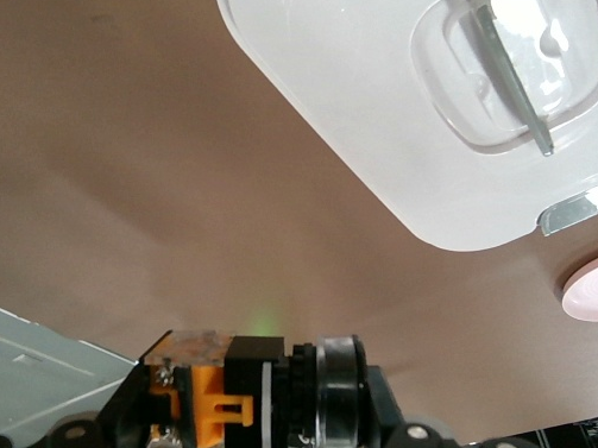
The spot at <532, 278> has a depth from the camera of 70 centimeters.
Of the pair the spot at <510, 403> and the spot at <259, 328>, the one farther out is the spot at <510, 403>.
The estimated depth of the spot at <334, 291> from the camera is 71 centimeters.
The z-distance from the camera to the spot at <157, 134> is 48 centimeters.
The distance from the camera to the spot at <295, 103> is 29 centimeters.
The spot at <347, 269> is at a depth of 67 centimeters.
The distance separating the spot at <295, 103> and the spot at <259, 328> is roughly 56 centimeters.
